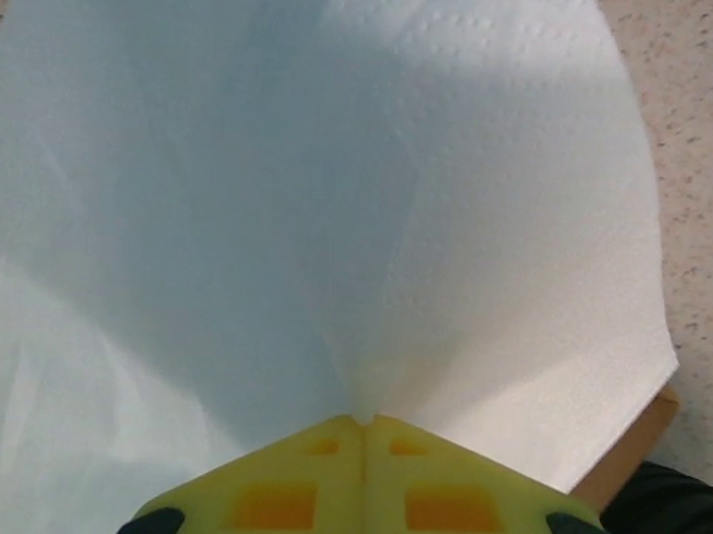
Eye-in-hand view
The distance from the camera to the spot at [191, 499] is 6.7 cm.
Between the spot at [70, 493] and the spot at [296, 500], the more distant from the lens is the spot at [70, 493].
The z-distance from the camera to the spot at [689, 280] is 25.7 cm.
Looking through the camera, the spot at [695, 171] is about 25.9 cm away.
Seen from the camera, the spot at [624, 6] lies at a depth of 25.7 cm.
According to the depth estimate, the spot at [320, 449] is 8.0 cm from the camera.
